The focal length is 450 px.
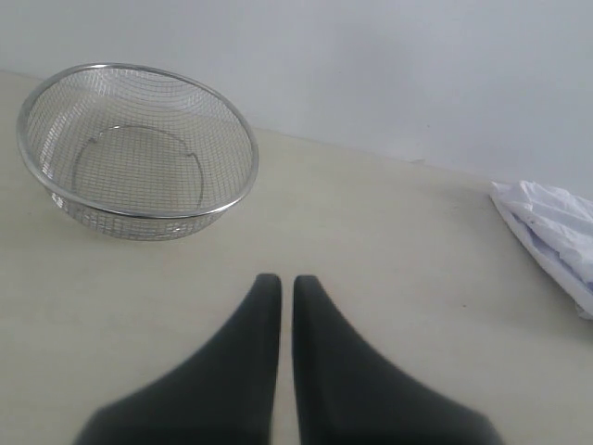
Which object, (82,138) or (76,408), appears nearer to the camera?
(76,408)

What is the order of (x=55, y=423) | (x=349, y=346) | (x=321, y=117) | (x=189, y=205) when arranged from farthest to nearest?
1. (x=321, y=117)
2. (x=189, y=205)
3. (x=55, y=423)
4. (x=349, y=346)

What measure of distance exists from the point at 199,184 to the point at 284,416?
10.96 inches

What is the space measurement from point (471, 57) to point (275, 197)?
341 mm

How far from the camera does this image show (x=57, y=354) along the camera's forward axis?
30.3 centimetres

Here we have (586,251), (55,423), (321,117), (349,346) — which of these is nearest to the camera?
(349,346)

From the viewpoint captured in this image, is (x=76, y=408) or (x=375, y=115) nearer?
(x=76, y=408)

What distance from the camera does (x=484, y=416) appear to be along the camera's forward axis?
360 mm

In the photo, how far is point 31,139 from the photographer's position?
14.95 inches

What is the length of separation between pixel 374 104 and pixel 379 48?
0.272 ft

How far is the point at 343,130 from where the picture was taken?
699 millimetres

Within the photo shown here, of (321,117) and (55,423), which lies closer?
(55,423)

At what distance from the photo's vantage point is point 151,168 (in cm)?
50.7

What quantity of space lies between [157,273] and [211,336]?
0.255 feet

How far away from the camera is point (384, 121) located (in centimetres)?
69.4

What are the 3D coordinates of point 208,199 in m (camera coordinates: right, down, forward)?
(-0.092, -0.002, 0.482)

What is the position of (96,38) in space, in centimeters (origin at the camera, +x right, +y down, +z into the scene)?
(-25.4, -21.0, 59.1)

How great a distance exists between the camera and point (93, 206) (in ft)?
1.07

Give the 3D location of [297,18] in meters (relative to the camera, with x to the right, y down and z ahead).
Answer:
(0.004, -0.236, 0.588)

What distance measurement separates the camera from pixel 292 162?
630 mm

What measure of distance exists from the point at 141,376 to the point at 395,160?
534mm

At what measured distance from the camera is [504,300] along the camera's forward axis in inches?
19.61

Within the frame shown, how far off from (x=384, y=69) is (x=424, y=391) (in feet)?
2.05
